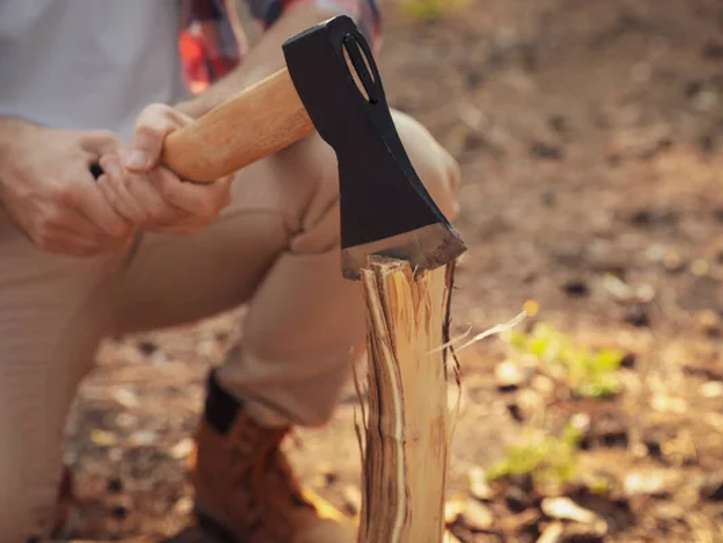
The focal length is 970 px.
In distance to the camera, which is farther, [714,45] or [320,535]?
[714,45]

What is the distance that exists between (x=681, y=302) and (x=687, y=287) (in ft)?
0.41

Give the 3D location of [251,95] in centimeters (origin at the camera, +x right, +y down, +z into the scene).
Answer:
(-17, -27, 147)

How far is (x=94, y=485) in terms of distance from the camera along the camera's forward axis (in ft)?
8.46

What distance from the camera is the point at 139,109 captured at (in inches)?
85.2

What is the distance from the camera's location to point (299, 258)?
2028 millimetres

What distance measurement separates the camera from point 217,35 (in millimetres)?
2292

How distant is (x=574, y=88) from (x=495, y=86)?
428 millimetres

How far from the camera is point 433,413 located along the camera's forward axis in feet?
4.90

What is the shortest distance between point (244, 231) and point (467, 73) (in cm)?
366

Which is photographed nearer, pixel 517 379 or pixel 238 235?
pixel 238 235

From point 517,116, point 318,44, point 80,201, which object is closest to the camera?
point 318,44

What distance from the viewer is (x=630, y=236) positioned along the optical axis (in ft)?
12.4

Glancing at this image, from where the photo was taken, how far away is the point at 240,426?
2192 mm

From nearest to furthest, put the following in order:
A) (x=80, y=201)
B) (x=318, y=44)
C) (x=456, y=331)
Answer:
(x=318, y=44) → (x=80, y=201) → (x=456, y=331)

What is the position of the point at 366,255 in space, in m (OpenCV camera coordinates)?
(0.01, -0.02, 1.43)

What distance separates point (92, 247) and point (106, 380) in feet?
4.40

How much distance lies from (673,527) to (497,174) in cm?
246

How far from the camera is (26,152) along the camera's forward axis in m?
1.82

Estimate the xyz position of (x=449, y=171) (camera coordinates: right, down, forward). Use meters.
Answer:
(0.19, -0.21, 2.05)

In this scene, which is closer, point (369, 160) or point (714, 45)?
point (369, 160)

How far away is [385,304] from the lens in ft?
4.64

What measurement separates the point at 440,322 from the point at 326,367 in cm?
68
